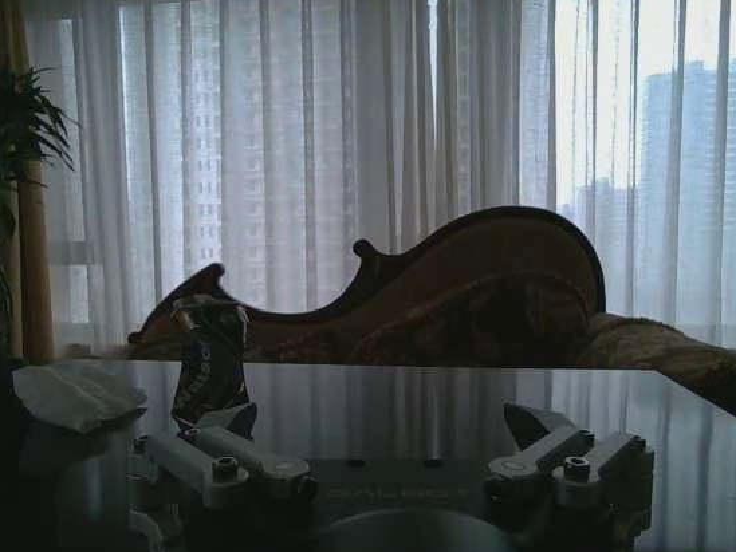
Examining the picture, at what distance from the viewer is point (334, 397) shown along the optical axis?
478mm

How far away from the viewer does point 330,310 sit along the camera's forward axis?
71.31 inches

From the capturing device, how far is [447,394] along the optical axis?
1.583 ft

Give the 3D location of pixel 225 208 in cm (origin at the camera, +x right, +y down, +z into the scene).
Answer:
(-65.7, -31.4, 242.6)

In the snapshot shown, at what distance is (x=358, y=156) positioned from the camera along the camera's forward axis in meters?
2.357

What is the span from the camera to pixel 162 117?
8.010 feet

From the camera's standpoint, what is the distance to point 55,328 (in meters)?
2.562

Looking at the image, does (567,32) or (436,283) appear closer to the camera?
(436,283)

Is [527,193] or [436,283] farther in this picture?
[527,193]

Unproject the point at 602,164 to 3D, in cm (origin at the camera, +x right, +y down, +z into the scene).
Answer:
(99.5, -47.5, 225.1)

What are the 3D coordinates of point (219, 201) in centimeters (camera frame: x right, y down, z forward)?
(-68.9, -34.5, 242.8)

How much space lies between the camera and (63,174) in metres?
2.514

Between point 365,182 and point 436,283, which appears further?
point 365,182

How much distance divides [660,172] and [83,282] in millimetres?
2684

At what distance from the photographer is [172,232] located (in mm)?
2462

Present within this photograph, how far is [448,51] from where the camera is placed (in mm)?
2304

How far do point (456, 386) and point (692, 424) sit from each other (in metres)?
0.197

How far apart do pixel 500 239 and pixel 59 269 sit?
7.013 ft

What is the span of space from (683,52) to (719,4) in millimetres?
221

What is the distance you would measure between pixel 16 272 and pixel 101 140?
0.740 m

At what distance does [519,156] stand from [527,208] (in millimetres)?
667
